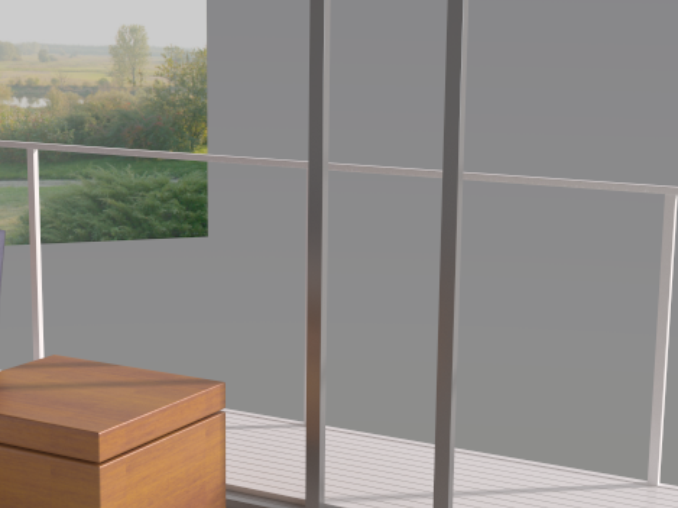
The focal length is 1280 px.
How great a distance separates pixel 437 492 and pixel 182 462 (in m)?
0.80

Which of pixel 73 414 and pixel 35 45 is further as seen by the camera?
pixel 35 45

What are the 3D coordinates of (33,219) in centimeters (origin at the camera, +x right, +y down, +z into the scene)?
(-127, -14, 541)

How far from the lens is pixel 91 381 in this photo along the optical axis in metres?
3.65

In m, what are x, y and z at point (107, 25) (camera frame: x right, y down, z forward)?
(-4.27, -4.22, 24.01)

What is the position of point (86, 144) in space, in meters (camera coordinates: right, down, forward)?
(-4.72, -2.05, 24.19)

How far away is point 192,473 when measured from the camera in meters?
3.55

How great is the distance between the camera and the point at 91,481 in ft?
10.5

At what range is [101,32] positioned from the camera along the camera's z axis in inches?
944

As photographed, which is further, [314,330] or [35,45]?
[35,45]

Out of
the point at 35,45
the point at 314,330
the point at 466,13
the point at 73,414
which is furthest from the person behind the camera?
the point at 35,45

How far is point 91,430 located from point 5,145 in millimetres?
2524

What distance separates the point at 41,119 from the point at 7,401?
21084 millimetres

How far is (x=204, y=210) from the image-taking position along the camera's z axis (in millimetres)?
25256

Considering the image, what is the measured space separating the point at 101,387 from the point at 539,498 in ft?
4.87

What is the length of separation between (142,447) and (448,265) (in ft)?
3.35

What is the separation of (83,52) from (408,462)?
20.5 m

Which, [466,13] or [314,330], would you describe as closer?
[466,13]

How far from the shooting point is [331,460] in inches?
177

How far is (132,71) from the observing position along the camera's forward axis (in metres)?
24.3

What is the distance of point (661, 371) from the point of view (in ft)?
13.8

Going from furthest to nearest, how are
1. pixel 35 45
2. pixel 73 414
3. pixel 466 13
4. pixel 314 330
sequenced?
pixel 35 45 > pixel 314 330 > pixel 466 13 > pixel 73 414

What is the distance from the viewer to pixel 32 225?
5.42m
